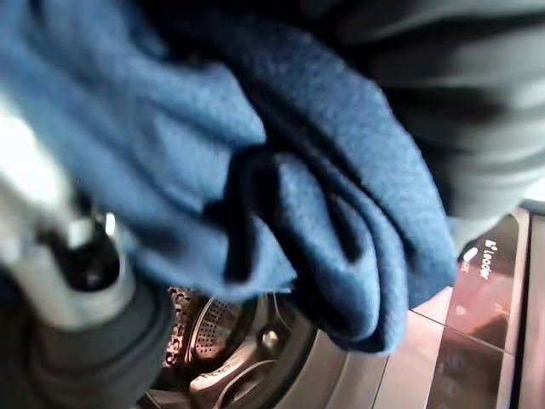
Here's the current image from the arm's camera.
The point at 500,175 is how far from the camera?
~7.5 cm
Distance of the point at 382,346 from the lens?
~7.3 cm
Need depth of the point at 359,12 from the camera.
~7.1 cm
